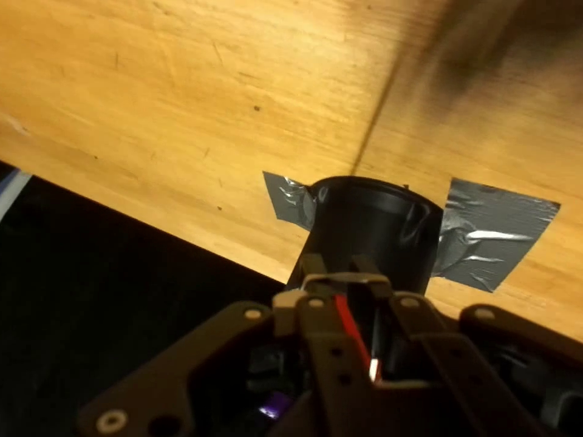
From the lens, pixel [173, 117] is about 0.29 metres away.
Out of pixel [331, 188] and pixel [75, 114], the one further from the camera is pixel [75, 114].
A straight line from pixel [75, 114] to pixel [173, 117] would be 0.11 metres long.
